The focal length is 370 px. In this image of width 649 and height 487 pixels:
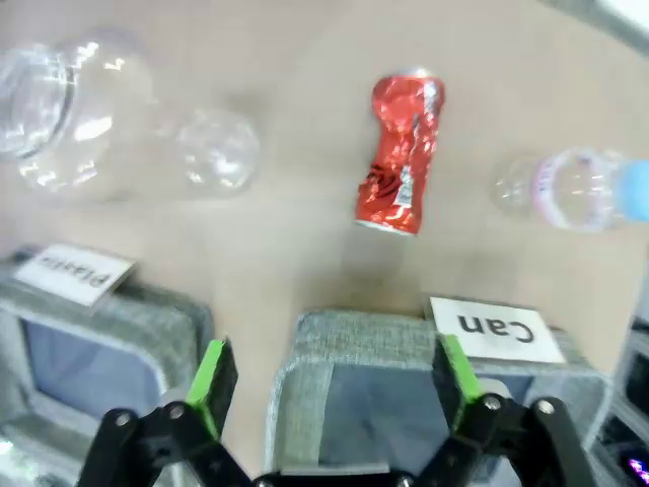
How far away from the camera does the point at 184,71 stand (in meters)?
0.299

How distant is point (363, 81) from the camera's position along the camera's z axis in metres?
0.292

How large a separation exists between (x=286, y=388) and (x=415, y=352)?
0.125 metres

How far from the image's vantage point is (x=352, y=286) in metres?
0.319

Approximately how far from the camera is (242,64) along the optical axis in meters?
0.296

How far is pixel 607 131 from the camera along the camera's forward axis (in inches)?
10.94

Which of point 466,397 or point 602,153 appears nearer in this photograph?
point 466,397

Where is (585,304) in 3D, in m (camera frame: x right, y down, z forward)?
(0.264, 0.055, 0.306)

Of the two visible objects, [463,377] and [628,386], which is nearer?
[463,377]

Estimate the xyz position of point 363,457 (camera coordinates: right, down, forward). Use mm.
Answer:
(40, 213, 339)

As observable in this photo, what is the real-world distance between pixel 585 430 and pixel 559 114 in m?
0.299

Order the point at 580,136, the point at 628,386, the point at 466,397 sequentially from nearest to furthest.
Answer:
the point at 466,397 → the point at 580,136 → the point at 628,386

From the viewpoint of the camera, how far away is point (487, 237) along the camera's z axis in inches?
11.98

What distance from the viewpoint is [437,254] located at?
12.19 inches

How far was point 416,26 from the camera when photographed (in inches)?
11.05

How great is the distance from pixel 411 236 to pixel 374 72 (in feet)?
0.479

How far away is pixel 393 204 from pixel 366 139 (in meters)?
0.073

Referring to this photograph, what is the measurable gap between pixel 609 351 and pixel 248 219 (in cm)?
40.6

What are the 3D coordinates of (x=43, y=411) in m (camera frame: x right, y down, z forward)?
(-0.381, 0.217, 0.358)

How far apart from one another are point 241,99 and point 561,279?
1.120ft

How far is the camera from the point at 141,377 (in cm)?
34.1

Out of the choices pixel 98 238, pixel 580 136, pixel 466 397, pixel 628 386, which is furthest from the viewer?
pixel 628 386

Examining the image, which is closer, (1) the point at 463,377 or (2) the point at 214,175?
(1) the point at 463,377
